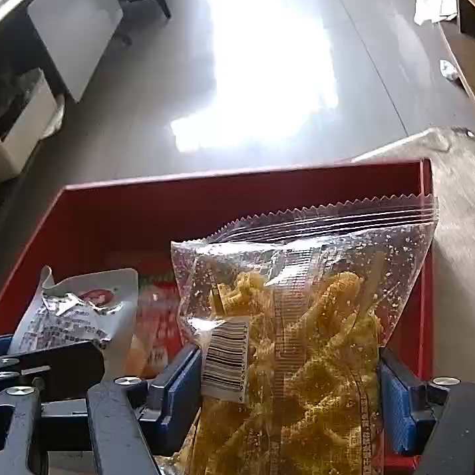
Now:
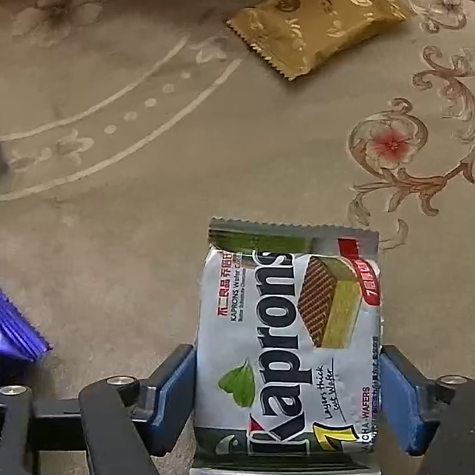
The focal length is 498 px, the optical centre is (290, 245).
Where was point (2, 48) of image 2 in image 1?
out of view
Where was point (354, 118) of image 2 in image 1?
out of view
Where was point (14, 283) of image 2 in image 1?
out of view
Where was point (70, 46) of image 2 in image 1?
out of view
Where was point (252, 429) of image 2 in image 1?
out of view
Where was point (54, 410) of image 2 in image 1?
on the gripper
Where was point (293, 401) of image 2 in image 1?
out of view
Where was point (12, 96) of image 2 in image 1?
out of view
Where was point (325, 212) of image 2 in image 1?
out of view
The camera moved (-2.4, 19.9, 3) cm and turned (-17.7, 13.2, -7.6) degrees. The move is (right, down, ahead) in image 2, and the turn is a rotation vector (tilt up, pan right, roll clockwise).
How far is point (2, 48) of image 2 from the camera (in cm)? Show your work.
Match in image 1: out of view, so can't triangulate
Depth by eye ≈ 21.4 cm
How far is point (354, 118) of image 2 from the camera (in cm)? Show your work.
Match in image 1: out of view, so can't triangulate
Depth by eye ≈ 20.0 cm
